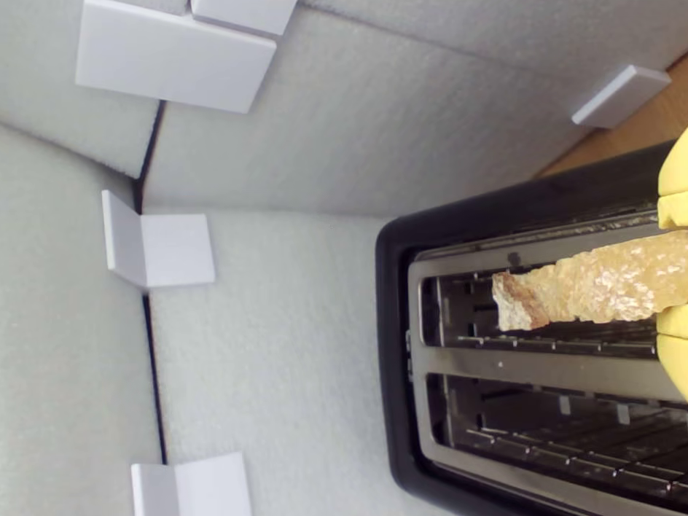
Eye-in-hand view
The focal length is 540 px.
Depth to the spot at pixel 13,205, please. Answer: 413 mm
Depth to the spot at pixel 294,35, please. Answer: 408 mm
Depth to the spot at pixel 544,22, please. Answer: 441 mm
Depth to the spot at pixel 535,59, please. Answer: 479 mm
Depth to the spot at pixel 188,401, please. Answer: 502 mm
